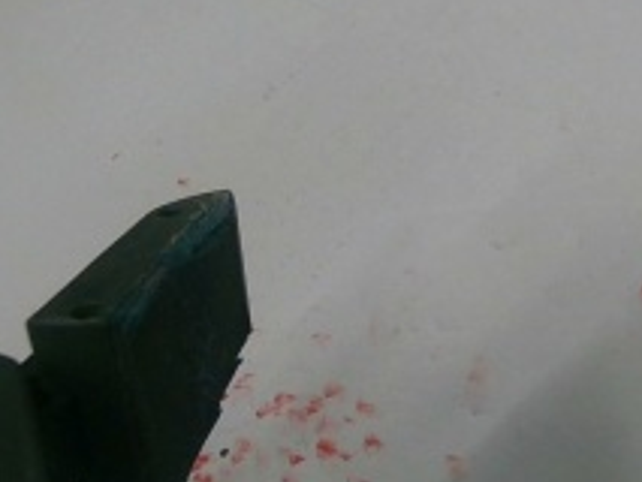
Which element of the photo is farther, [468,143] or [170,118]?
[170,118]

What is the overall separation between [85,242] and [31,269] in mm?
18

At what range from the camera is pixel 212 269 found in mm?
102

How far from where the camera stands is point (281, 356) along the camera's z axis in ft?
0.53

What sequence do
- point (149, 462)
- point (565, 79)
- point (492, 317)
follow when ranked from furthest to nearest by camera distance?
point (565, 79) > point (492, 317) > point (149, 462)

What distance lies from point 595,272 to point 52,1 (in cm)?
25.8

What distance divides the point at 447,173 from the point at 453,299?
1.47 inches

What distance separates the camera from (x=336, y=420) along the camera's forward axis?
146 millimetres

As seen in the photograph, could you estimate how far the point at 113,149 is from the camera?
23.0 centimetres

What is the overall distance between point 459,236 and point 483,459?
0.180 ft

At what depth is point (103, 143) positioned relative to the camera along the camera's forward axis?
233 millimetres

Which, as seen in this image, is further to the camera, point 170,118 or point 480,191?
point 170,118

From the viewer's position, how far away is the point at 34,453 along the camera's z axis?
0.07m

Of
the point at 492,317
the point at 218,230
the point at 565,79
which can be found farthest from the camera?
the point at 565,79

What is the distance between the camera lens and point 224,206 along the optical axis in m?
0.11

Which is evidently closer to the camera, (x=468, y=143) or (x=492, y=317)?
(x=492, y=317)

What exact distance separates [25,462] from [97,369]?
0.01 m

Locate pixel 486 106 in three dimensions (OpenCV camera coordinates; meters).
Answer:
(0.046, -0.037, 0.177)

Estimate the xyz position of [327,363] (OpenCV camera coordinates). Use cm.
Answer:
(0.2, 2.9, 15.5)

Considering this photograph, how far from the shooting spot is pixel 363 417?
143mm

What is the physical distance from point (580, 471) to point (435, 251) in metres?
0.06

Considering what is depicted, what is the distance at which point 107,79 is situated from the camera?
25.3 centimetres

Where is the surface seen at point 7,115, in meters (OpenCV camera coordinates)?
(-0.112, -0.045, 0.265)
